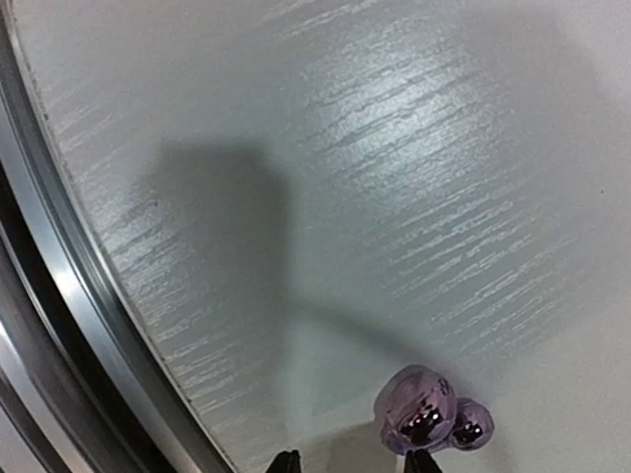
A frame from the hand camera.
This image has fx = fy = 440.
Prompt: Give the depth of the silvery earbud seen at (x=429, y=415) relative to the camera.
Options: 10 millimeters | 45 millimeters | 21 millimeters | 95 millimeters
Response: 95 millimeters

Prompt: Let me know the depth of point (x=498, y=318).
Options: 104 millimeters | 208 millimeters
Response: 104 millimeters

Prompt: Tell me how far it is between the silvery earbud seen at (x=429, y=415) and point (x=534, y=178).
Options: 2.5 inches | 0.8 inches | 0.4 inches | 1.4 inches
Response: 2.5 inches

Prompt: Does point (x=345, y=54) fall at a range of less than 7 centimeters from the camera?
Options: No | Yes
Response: No

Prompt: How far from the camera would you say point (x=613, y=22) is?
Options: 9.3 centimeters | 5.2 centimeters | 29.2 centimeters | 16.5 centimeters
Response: 9.3 centimeters

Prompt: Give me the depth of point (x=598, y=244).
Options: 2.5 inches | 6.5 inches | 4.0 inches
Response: 4.0 inches

